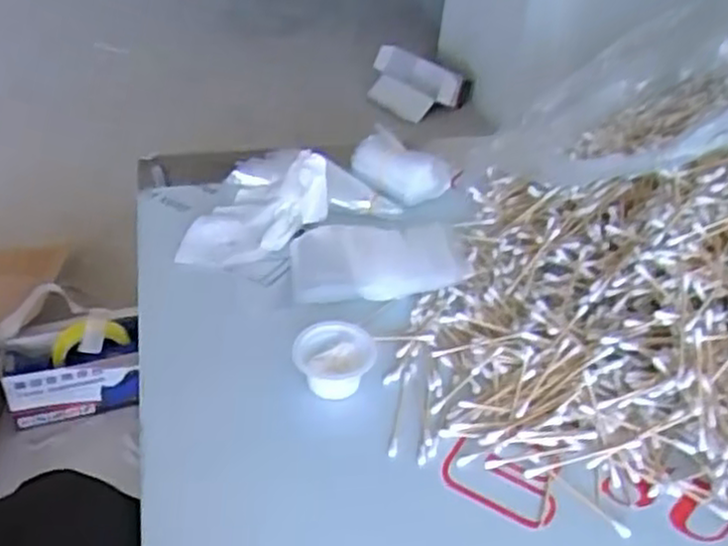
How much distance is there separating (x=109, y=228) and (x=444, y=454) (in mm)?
1152

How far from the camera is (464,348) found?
0.529m

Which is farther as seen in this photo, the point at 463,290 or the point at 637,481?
the point at 463,290

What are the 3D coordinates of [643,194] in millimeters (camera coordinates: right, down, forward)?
(218, -61, 588)

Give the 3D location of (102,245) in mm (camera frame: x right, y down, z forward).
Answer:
(-492, -51, 1420)

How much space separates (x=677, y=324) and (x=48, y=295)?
935 millimetres

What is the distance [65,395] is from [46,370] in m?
0.054

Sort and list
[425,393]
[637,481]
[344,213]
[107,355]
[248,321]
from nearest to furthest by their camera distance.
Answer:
[637,481]
[425,393]
[248,321]
[344,213]
[107,355]

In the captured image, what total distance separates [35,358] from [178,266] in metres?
0.512

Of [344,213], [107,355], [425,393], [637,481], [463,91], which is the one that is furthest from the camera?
[463,91]

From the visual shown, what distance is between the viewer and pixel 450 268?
1.909 ft

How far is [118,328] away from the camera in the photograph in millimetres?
1042

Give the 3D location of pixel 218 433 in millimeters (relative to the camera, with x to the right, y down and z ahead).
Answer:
(-96, 106, 498)

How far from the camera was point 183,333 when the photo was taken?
56.7cm

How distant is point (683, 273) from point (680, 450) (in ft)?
0.362

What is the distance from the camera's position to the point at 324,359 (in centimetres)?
49.8

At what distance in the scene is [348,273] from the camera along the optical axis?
1.877 feet

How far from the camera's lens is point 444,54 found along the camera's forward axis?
199.1cm

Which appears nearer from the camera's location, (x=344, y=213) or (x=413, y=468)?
(x=413, y=468)

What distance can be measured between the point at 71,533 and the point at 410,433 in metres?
0.205

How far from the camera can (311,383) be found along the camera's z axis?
1.635 feet

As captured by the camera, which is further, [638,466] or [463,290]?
[463,290]

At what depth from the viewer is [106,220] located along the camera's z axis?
1.489 meters
